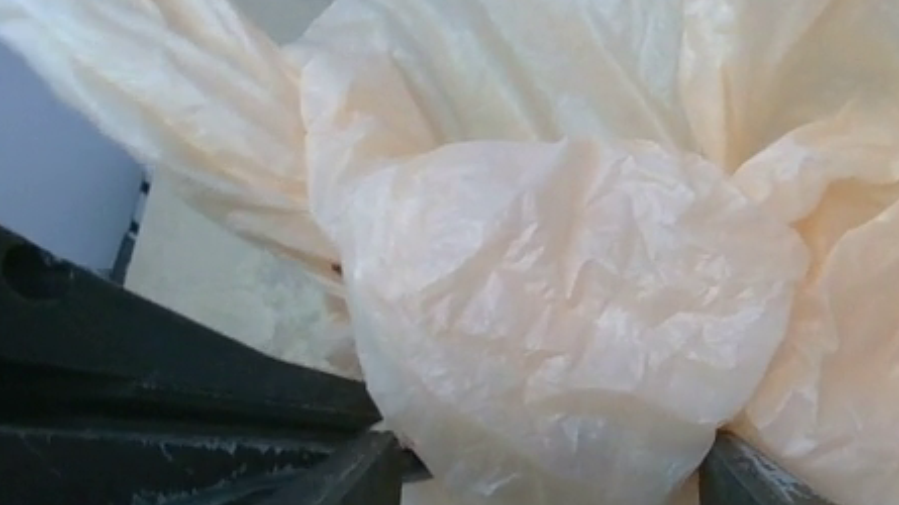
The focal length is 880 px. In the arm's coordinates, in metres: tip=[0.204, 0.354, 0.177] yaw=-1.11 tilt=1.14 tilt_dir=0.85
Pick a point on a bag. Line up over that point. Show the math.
Bag: at (649, 176)
Where the gripper would land: (544, 460)
Gap right in the picture ≈ 0.023 m
Gap up in the picture ≈ 0.044 m
Picture right, in the arm's axes = (cos(yaw), sin(yaw)) = (cos(-1.11), sin(-1.11)) = (0.445, -0.896)
Picture up, in the arm's axes = (-sin(yaw), cos(yaw)) = (0.896, 0.445)
Move = gap right * picture right + gap up * picture up = 0.023 * (0.445, -0.896) + 0.044 * (0.896, 0.445) = (0.050, -0.001) m
Target = tip + move = (0.204, 0.354) + (0.050, -0.001) = (0.254, 0.353) m
Distance to move = sqrt(0.050^2 + (-0.001)^2) = 0.050 m
Lined up before moving (within 0.02 m)? 0.050 >= 0.02, so no
